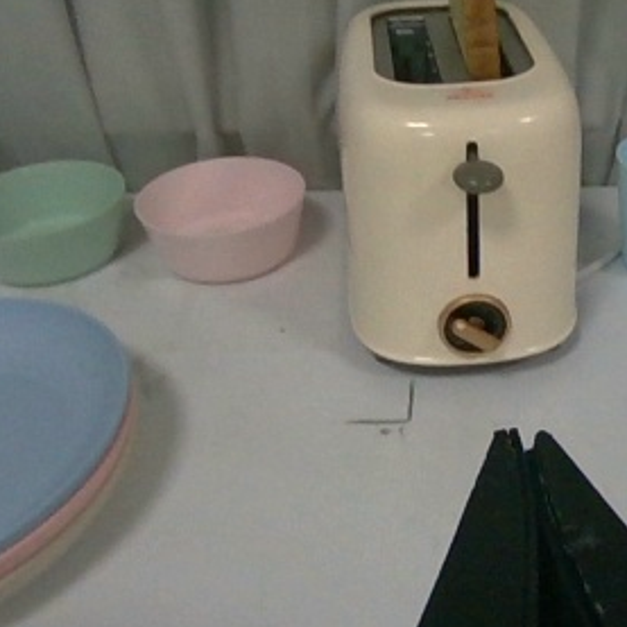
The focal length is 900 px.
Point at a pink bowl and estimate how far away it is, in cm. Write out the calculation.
Pixel: (247, 202)
Opposite edges: (139, 219), (299, 219)
Size in the image = 299 − 139 = 160 px
Actual size ≈ 11.1 cm
Depth = focal length × actual size ÷ size in the image = 900 × 11.1 ÷ 160 = 62.4 cm
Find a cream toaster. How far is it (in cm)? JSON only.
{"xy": [460, 166], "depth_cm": 43.8}
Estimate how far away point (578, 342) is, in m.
0.544
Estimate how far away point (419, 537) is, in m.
0.415
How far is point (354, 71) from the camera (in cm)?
50.6
